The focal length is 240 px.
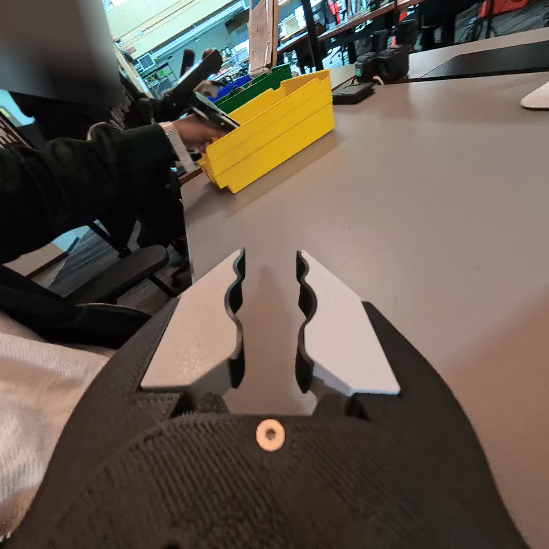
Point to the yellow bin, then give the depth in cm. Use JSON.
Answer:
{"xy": [273, 133], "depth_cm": 45.9}

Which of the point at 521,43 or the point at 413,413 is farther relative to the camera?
the point at 521,43

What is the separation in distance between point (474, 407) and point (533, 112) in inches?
14.55

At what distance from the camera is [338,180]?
1.202ft

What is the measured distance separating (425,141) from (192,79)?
1.378 ft

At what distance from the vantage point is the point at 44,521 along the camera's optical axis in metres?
0.042

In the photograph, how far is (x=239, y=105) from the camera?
2.591 ft

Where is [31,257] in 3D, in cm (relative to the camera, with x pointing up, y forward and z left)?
(23.2, 326.6, 341.0)

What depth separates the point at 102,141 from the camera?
0.384 metres

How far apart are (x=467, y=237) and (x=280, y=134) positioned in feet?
1.269

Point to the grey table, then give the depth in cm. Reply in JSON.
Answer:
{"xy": [417, 203], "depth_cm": 26.4}

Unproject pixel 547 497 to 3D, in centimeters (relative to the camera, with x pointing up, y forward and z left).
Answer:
(-10.1, 10.9, -12.3)

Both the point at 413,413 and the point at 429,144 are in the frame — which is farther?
the point at 429,144

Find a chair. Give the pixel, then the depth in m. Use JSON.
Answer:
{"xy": [127, 270], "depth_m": 0.392}

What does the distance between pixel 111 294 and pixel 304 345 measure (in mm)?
401

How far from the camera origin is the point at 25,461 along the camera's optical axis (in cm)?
16.6

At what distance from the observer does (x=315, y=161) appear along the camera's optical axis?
446 mm

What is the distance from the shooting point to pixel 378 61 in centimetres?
59.1

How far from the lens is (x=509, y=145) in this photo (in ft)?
0.876

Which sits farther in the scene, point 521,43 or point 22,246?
point 521,43
